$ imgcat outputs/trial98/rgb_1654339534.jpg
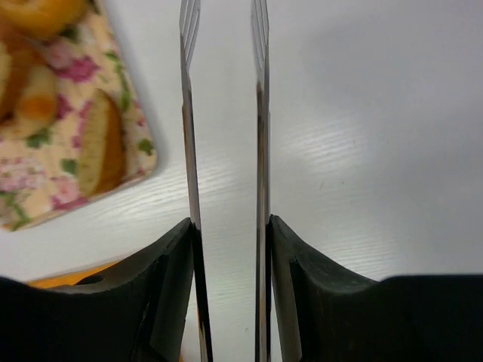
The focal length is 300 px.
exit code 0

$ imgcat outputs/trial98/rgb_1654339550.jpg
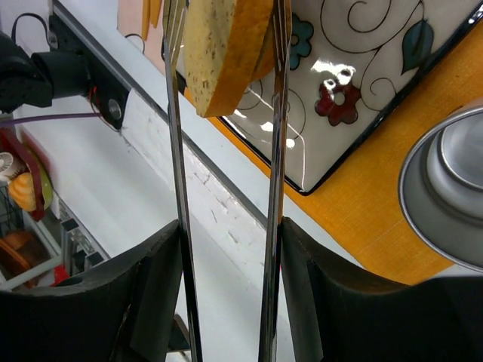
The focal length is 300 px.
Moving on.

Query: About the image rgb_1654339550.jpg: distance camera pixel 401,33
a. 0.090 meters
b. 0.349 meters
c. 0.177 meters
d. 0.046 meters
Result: c. 0.177 meters
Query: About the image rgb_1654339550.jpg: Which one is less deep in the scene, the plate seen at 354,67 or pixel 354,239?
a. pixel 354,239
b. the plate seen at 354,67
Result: b. the plate seen at 354,67
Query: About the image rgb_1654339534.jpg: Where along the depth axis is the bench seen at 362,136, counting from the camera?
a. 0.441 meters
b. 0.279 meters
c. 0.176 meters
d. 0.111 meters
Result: b. 0.279 meters
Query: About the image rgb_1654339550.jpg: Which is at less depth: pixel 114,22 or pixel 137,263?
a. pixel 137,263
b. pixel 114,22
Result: a. pixel 137,263
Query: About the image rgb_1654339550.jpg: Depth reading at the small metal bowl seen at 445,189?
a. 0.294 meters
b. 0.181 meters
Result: b. 0.181 meters
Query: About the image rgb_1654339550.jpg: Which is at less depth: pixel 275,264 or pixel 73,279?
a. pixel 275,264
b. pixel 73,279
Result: b. pixel 73,279
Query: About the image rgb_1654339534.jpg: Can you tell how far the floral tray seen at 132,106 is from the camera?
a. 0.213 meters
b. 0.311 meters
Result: b. 0.311 meters
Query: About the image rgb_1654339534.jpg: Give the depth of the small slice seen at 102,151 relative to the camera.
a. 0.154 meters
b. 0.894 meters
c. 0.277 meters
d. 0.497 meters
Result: c. 0.277 meters
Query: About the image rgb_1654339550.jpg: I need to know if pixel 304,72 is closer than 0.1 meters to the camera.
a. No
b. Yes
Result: a. No
